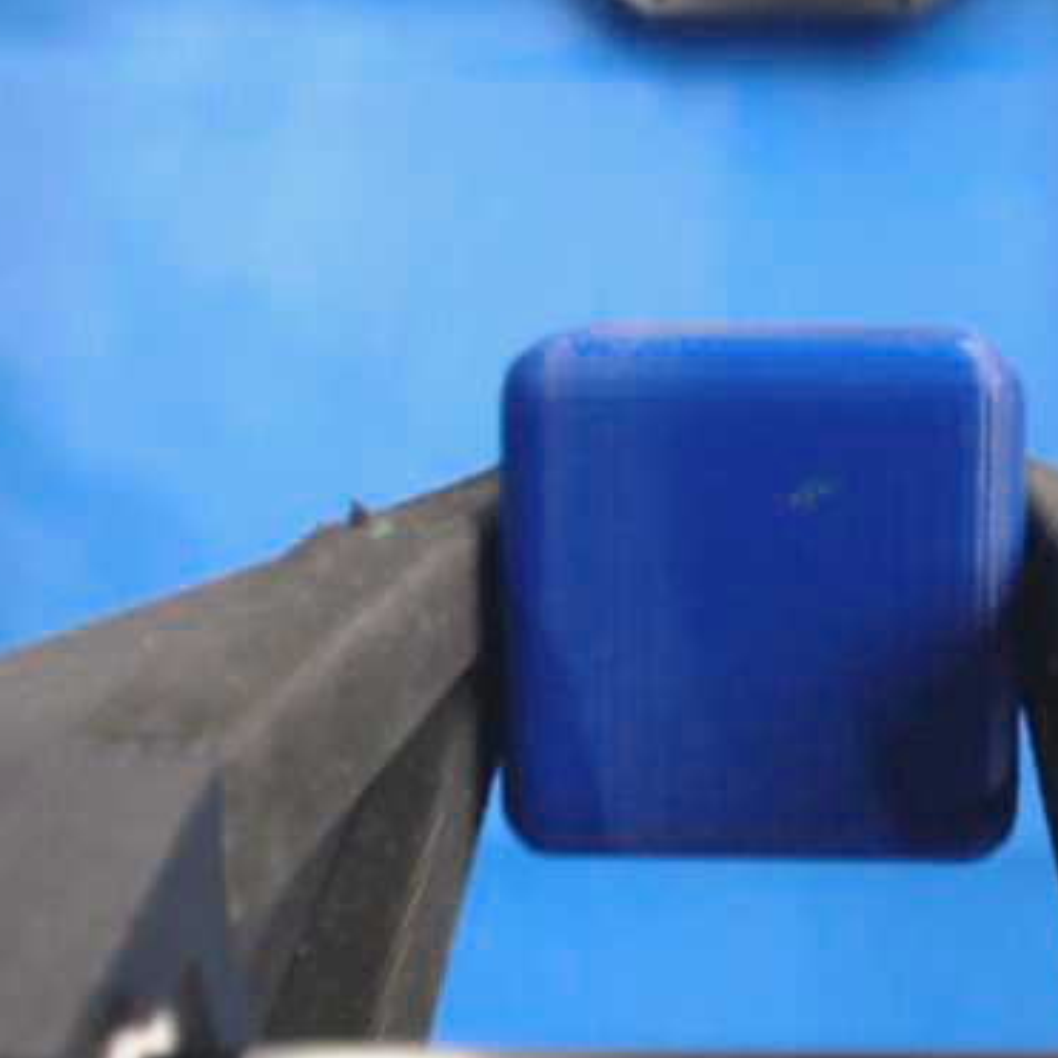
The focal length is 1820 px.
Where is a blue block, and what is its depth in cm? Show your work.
Position in the image: (759, 591)
Opposite edges: (500, 593), (1013, 593)
Size in pixels = 1013 - 500 = 513 px
Real size ≈ 4.0 cm
Depth = focal length · real size / size in pixels = 1820 · 4.0 / 513 = 14.2 cm
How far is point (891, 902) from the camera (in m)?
0.418
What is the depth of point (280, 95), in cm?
58.0
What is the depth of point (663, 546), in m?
0.142
